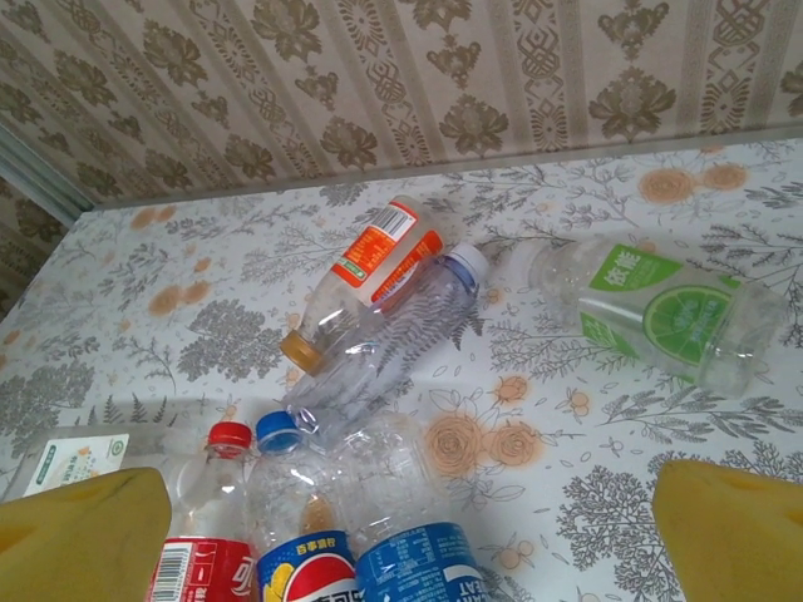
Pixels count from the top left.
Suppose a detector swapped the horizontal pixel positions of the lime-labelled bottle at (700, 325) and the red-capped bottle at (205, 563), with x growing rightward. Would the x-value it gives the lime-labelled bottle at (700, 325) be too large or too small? Too small
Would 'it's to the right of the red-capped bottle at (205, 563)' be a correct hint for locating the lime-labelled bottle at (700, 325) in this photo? Yes
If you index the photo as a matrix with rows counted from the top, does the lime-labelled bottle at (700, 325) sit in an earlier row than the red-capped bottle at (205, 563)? Yes
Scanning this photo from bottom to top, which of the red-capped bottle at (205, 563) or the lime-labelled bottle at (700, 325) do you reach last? The lime-labelled bottle
